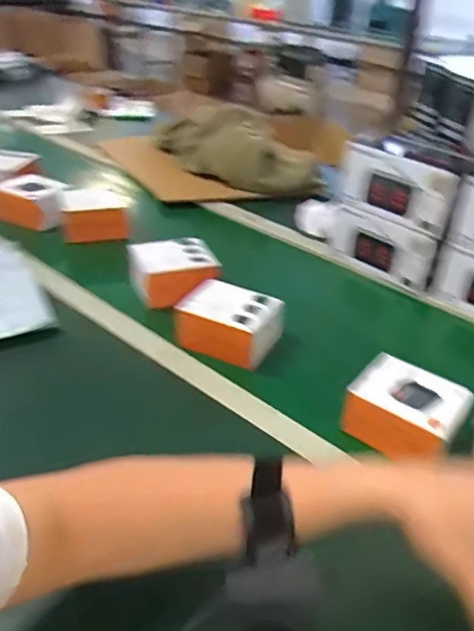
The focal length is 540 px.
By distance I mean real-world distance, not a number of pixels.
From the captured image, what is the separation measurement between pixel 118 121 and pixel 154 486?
4.679 feet

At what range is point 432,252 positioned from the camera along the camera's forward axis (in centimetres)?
85.2

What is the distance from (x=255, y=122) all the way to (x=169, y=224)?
318mm

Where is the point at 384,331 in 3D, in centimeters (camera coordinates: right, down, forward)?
(27.7, 3.0, 100.1)

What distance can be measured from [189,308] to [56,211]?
0.423 meters

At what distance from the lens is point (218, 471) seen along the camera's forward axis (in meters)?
0.394

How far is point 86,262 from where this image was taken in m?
1.059

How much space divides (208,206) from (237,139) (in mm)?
186

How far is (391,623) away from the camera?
0.393 meters

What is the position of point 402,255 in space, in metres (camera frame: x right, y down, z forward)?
(0.270, -0.097, 0.878)

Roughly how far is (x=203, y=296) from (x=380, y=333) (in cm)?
41.6

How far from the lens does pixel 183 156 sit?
4.033 ft

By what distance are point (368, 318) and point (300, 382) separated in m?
0.193

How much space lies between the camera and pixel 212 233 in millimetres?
1094

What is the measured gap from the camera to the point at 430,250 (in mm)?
853

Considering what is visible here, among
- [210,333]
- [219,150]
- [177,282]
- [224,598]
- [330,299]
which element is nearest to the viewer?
[224,598]

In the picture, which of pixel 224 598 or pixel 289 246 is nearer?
pixel 224 598

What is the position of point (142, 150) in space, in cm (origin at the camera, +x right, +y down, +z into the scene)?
(-23.7, -41.2, 142.3)

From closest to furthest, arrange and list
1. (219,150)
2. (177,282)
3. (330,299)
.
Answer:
(177,282) → (330,299) → (219,150)

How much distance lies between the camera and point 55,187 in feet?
3.481

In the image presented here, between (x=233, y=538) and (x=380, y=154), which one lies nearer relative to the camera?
(x=233, y=538)

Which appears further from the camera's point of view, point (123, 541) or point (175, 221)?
point (175, 221)

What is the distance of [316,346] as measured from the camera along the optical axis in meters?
1.068
